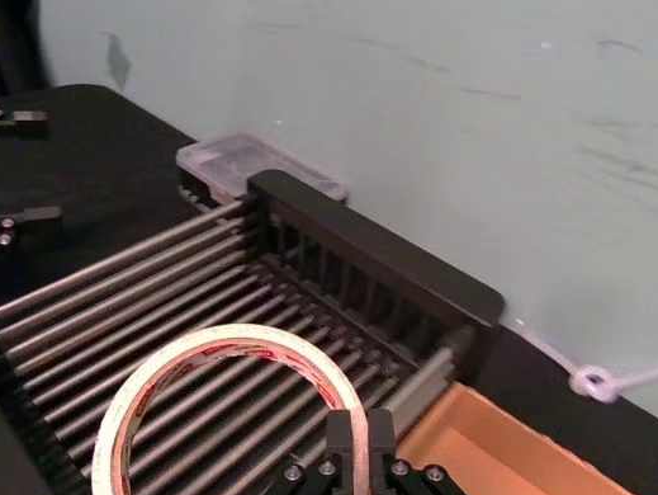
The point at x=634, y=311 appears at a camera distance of 12.3 in.
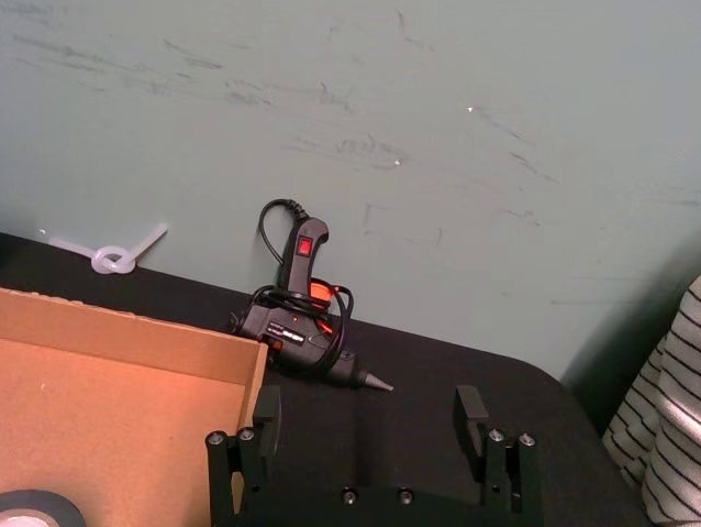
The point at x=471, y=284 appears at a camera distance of 15.0 in.
